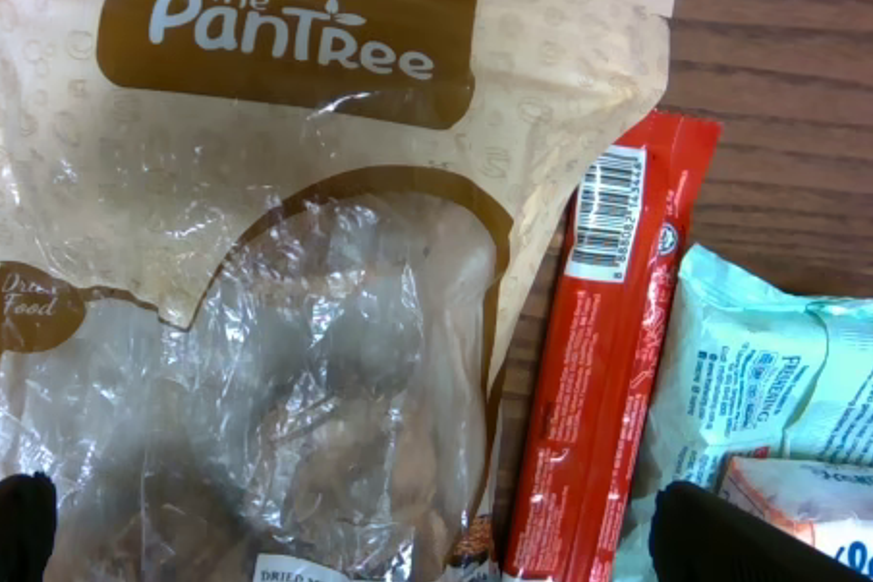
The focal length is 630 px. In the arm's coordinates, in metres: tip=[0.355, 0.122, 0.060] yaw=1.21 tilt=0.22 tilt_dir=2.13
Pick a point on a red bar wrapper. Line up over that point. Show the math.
Red bar wrapper: pixel (638, 190)
Going straight down, the gripper lands at: (329, 394)
Error right in the image ≈ 0.075 m
Error up in the image ≈ 0.042 m
Image right, in the arm's axes = (cos(yaw), sin(yaw)) = (cos(1.21), sin(1.21)) = (0.353, 0.936)
Image up, in the arm's axes = (-sin(yaw), cos(yaw)) = (-0.936, 0.353)
Move = error right · image right + error up · image up = 0.075 · (0.353, 0.936) + 0.042 · (-0.936, 0.353) = (-0.013, 0.085) m
Goal = tip + move = (0.355, 0.122) + (-0.013, 0.085) = (0.342, 0.207) m
Distance to move = √((-0.013)² + 0.085²) = 0.086 m
Lined up to begin with (within 0.02 m)? 0.086 ≥ 0.02, so no
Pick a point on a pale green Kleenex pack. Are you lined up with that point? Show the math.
Pale green Kleenex pack: pixel (800, 378)
Going straight down, the gripper lands at: (329, 394)
Error right in the image ≈ 0.108 m
Error up in the image ≈ 0.001 m
Image right, in the arm's axes = (cos(yaw), sin(yaw)) = (cos(1.21), sin(1.21)) = (0.353, 0.936)
Image up, in the arm's axes = (-sin(yaw), cos(yaw)) = (-0.936, 0.353)
Move = error right · image right + error up · image up = 0.108 · (0.353, 0.936) + 0.001 · (-0.936, 0.353) = (0.037, 0.101) m
Goal = tip + move = (0.355, 0.122) + (0.037, 0.101) = (0.392, 0.223) m
Distance to move = √(0.037² + 0.101²) = 0.108 m
Lined up (within 0.02 m)? 0.108 ≥ 0.02, so no
